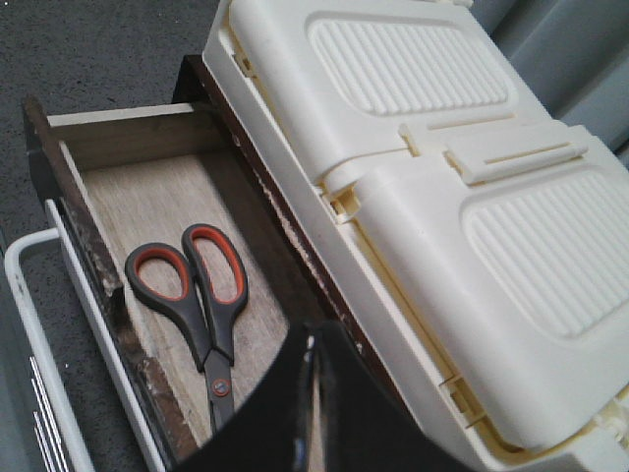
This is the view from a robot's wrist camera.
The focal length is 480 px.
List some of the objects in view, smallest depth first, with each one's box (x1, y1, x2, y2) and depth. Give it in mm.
- white plastic case: [203, 0, 629, 471], 238 mm
- black scissors: [125, 224, 249, 433], 317 mm
- brown wooden drawer: [27, 101, 323, 467], 358 mm

